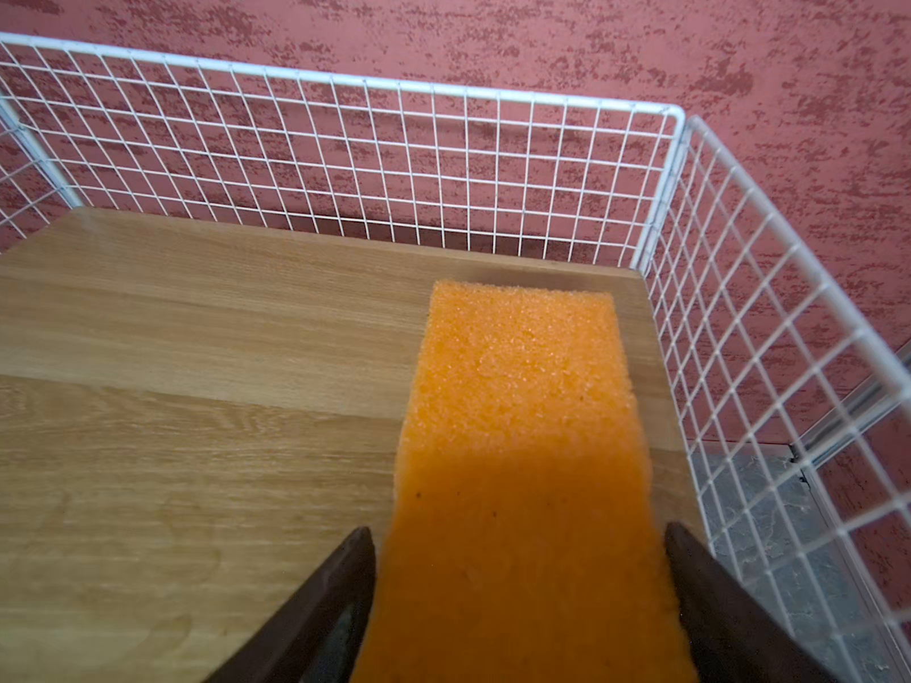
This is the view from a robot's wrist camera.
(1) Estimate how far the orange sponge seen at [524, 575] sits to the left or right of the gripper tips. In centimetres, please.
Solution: 0.4 to the right
